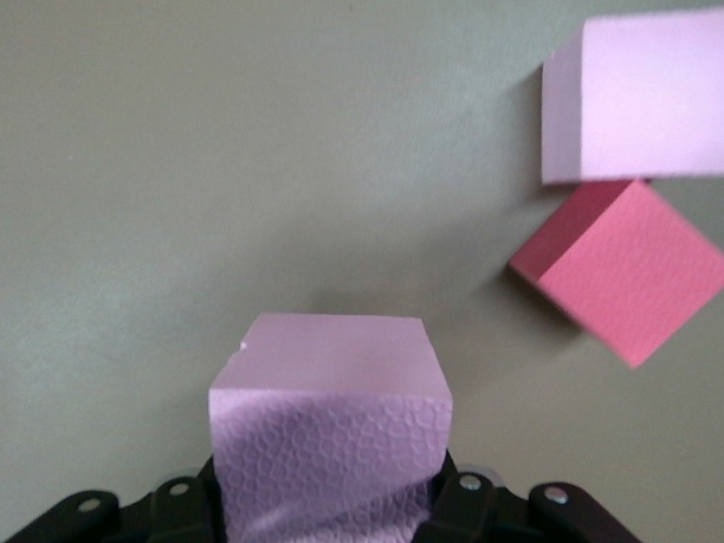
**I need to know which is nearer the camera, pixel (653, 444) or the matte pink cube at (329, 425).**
The matte pink cube at (329, 425)

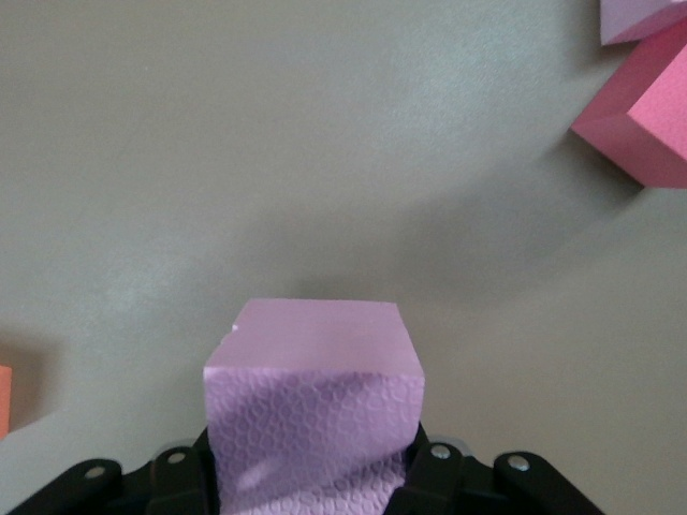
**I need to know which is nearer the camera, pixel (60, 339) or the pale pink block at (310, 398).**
The pale pink block at (310, 398)

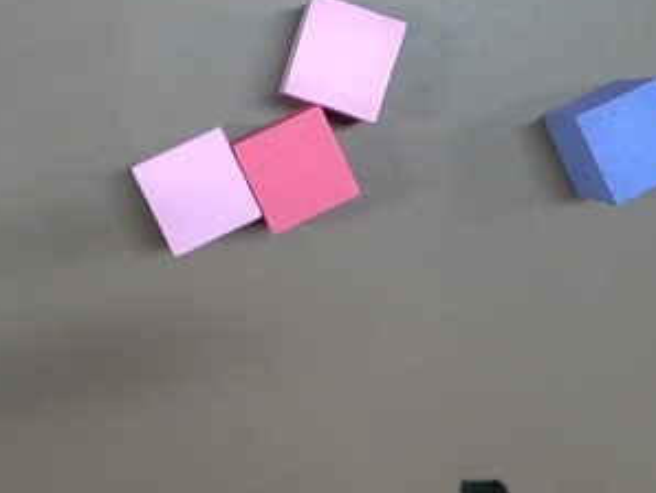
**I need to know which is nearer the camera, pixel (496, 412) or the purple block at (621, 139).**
The purple block at (621, 139)

